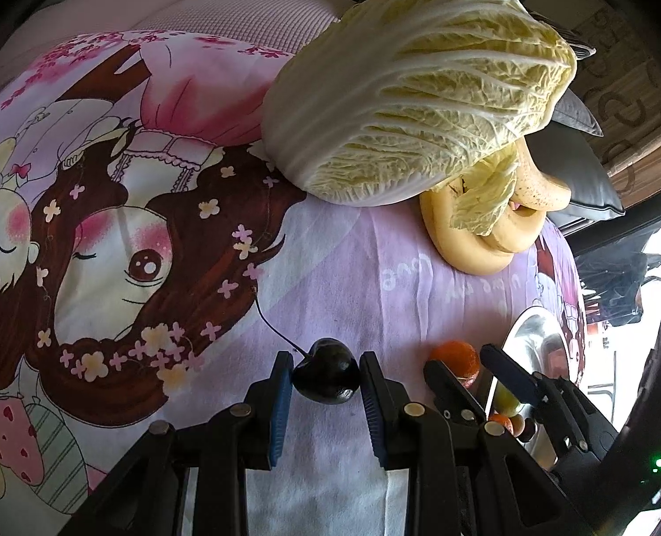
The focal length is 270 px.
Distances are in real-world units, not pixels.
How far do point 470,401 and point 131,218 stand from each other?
21.4 centimetres

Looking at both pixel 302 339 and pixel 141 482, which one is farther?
pixel 302 339

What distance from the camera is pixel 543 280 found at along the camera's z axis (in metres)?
0.310

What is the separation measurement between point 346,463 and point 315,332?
8.4 cm

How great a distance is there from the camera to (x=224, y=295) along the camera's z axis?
0.444 ft

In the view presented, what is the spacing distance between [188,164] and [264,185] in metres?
0.053

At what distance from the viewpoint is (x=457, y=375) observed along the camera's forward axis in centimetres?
15.5

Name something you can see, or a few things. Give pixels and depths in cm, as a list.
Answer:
- dark cherry (325, 378): 10.5 cm

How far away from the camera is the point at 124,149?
126 millimetres

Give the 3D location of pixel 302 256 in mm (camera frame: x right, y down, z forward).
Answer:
(-17, -7, 160)

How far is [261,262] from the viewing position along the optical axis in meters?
0.149

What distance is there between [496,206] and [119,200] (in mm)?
211

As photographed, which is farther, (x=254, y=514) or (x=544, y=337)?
(x=544, y=337)

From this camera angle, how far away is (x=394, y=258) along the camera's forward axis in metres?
0.186

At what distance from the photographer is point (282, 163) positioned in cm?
14.7

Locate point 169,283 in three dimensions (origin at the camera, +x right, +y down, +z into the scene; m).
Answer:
(-0.085, 0.007, 0.125)

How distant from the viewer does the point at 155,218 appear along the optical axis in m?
0.130

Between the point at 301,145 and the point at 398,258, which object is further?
the point at 398,258
